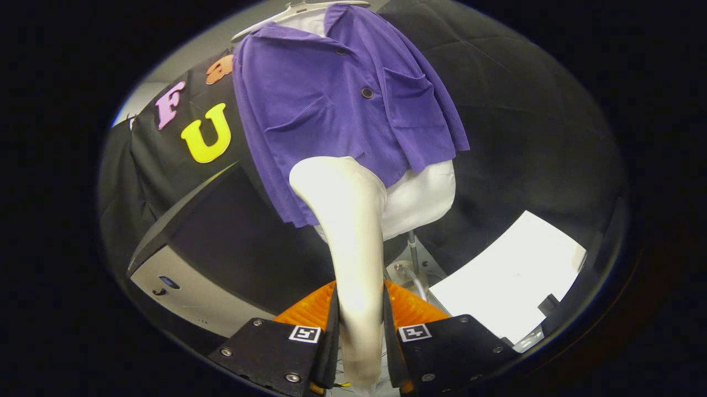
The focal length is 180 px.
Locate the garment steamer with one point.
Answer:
[353, 232]

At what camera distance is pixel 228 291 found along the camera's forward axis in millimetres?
169

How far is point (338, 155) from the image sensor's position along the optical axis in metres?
0.29

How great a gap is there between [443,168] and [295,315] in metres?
0.36

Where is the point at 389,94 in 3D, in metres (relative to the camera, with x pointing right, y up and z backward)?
(0.052, 0.216, -0.245)

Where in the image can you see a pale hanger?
[265, 22]

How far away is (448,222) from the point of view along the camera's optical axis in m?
1.01

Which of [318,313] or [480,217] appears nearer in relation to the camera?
[318,313]

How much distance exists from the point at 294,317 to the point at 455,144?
427 mm

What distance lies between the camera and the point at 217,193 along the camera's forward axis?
23.2 centimetres

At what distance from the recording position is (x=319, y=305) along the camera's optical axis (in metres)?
0.10

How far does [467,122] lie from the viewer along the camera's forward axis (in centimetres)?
58.4

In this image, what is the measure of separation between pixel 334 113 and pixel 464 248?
3.691ft

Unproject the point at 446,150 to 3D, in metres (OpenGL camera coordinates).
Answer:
(0.176, 0.128, -0.315)

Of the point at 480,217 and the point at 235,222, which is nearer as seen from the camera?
the point at 235,222

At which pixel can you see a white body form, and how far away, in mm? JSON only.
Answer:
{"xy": [422, 198], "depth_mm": 353}

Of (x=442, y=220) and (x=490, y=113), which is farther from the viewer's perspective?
(x=442, y=220)

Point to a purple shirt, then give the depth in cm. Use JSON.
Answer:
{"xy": [337, 105], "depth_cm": 26.2}

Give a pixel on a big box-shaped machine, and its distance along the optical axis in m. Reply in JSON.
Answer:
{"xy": [220, 243], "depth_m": 0.200}

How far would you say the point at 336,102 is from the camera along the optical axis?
259mm

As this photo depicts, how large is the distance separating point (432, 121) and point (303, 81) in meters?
0.25

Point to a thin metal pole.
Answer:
(412,247)

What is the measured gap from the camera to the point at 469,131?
23.70 inches
